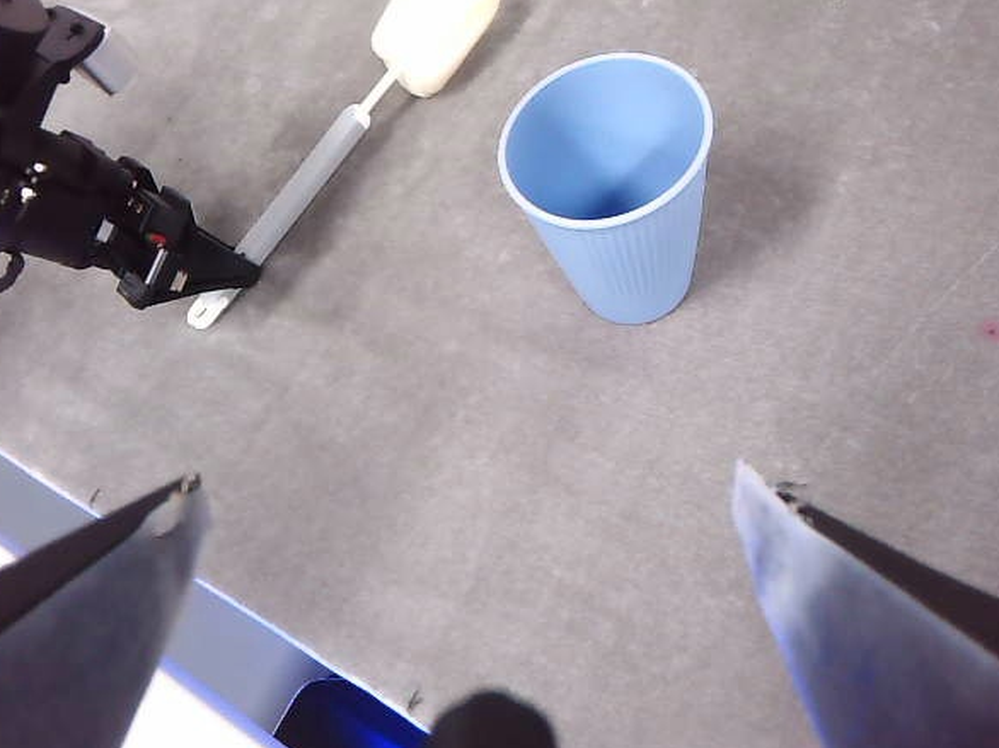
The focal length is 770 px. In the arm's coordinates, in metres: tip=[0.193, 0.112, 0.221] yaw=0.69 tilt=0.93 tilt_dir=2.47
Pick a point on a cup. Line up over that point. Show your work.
Cup: at (607, 140)
Where the gripper would land: (609, 669)
Offset right in the picture: about 0.023 m
Offset up in the picture: about 0.209 m
Picture right, in the arm's axes = (cos(yaw), sin(yaw)) = (cos(0.69), sin(0.69)) = (0.771, 0.637)
Picture up, in the arm's axes = (-sin(yaw), cos(yaw)) = (-0.637, 0.771)
Move = offset right * picture right + offset up * picture up = 0.023 * (0.771, 0.637) + 0.209 * (-0.637, 0.771) = (-0.115, 0.176) m
Goal = tip + move = (0.193, 0.112) + (-0.115, 0.176) = (0.078, 0.288) m
Distance to move = sqrt((-0.115)^2 + 0.176^2) = 0.210 m
Lined up to begin with (within 0.02 m)? 0.210 >= 0.02, so no
